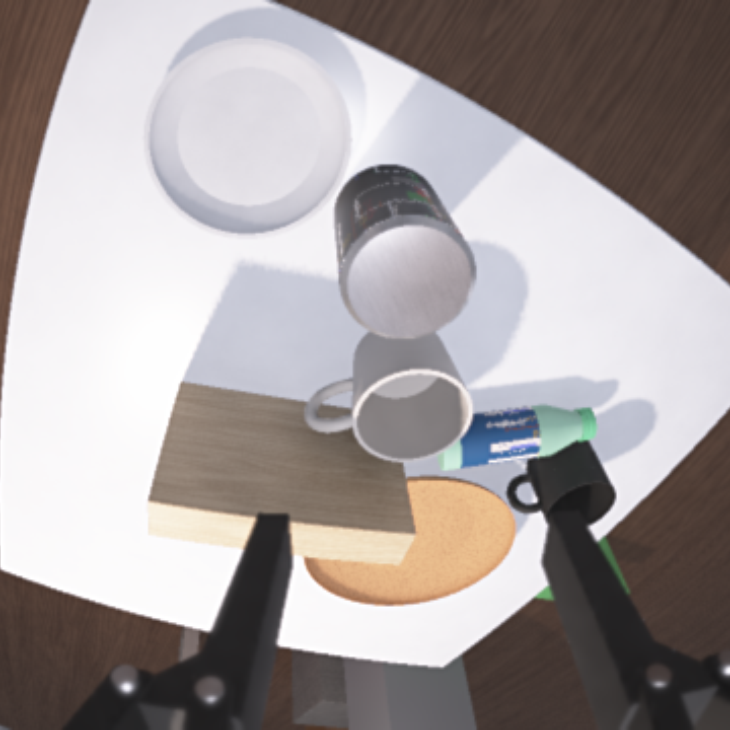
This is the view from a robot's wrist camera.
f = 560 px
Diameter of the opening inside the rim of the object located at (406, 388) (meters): 0.081 m
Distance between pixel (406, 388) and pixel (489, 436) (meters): 0.082 m
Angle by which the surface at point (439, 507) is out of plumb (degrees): 90°
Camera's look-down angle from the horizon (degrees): 54°
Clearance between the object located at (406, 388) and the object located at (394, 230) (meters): 0.046 m
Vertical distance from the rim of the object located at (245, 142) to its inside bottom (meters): 0.014 m
